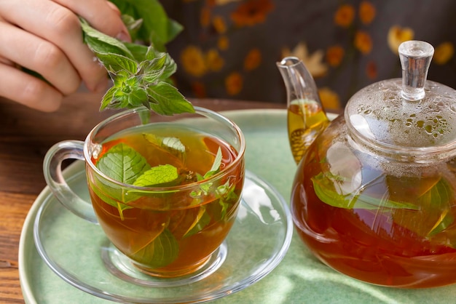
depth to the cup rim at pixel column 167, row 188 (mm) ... 466
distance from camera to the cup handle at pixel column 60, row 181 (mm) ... 546
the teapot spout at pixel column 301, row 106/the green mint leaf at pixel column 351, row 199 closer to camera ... green mint leaf
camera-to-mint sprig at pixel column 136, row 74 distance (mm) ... 485
